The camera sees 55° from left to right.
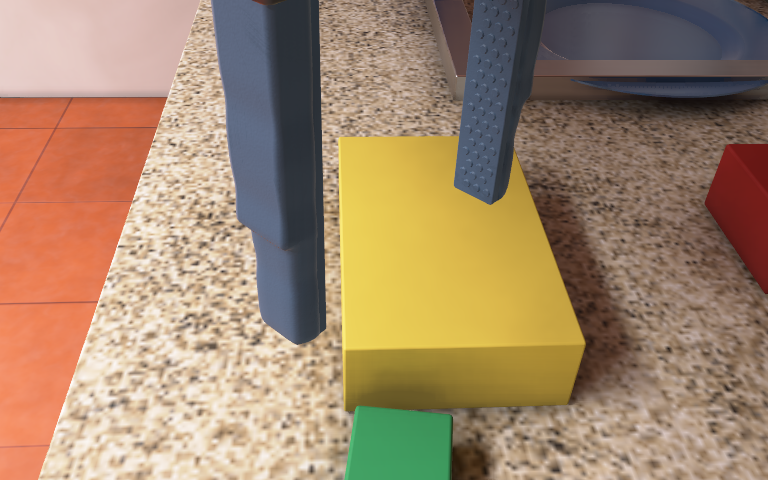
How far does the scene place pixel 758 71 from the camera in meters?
0.607

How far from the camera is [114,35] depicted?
235.6cm

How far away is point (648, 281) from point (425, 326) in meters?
0.168

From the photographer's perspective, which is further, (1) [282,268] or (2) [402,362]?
(2) [402,362]

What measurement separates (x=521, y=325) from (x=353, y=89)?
0.326 m

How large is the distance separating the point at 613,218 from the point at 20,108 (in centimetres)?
239.5

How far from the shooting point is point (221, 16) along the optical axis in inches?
5.84

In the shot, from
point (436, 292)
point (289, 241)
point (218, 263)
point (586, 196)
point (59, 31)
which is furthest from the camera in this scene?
point (59, 31)

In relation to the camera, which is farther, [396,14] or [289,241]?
[396,14]

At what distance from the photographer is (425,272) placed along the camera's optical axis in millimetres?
365

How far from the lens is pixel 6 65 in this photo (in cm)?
239.6

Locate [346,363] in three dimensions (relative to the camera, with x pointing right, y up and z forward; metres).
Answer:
(-0.017, -0.056, 0.330)

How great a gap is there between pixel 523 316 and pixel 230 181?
24.2 cm

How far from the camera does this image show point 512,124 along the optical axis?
239 millimetres

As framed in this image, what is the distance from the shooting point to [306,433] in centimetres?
34.3

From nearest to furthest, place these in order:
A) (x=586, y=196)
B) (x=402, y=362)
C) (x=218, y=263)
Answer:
(x=402, y=362), (x=218, y=263), (x=586, y=196)

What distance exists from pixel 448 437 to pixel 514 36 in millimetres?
177

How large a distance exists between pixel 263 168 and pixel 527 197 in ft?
0.905

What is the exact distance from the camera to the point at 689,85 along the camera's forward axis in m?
0.596

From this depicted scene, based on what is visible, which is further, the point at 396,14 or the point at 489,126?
the point at 396,14

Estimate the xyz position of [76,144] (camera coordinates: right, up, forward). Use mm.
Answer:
(-946, 294, 2258)

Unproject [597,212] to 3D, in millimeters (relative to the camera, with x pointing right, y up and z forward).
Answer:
(141, 18, 485)

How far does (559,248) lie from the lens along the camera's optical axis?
45.4 centimetres
